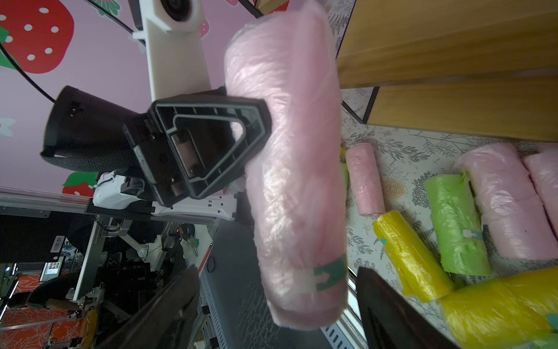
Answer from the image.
With 0.3 m more along my pointing direction, would I still be short of the yellow plastic roll located at (x=425, y=280)? Return a boolean.

false

If the hand keeps moving straight where it points, how far until the fingertips are level with the pink roll located at (x=359, y=155), in meters?

0.328

Quick one: lateral offset from the jaws to the pink roll located at (x=359, y=155), in meters? Count right as positive.

0.177

The green roll located at (x=454, y=216) is to the right of the end effector, true? Return a boolean.

true

